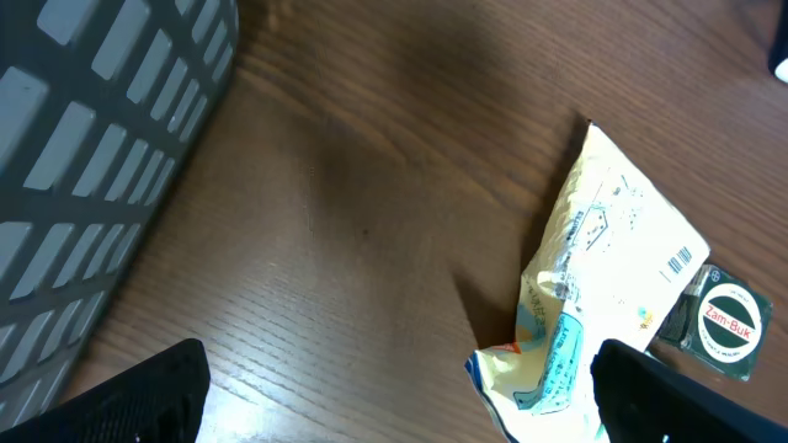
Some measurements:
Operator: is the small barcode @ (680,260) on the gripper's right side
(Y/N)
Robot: Y
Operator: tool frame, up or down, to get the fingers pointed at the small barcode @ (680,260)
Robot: Down
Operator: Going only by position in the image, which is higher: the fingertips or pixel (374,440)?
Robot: The fingertips
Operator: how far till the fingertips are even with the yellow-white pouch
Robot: 5.7 inches
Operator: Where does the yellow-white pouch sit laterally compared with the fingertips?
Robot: Right 5.6 inches
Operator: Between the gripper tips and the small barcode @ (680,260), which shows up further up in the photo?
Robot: The small barcode @ (680,260)
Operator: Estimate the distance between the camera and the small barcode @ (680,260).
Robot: 10.4 inches
